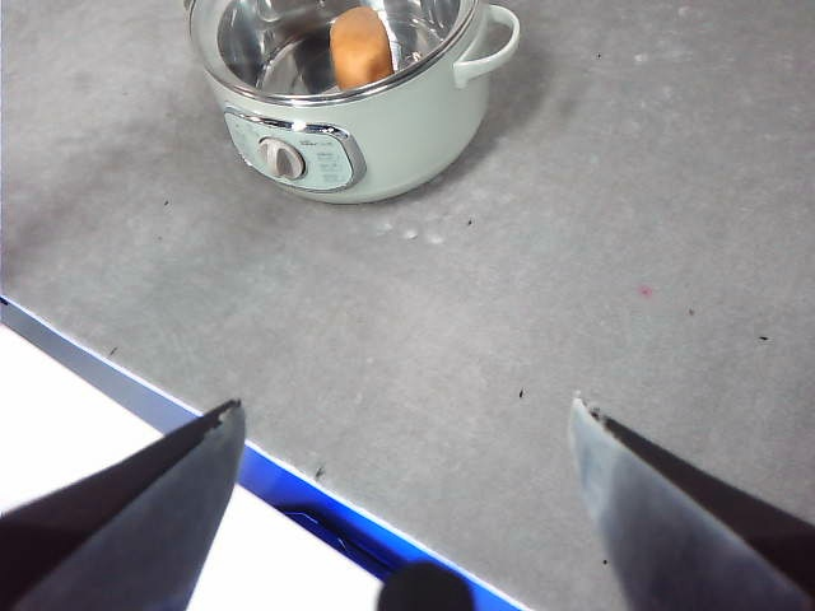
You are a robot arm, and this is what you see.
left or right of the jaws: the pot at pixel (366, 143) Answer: I'm going with left.
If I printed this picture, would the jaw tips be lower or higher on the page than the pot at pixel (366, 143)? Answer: In the picture, the jaw tips appear lower than the pot at pixel (366, 143).
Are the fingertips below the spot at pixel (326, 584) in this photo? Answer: No.
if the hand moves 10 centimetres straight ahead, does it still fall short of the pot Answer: yes
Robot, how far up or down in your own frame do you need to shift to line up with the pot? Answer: Offset is 2.8 centimetres up.
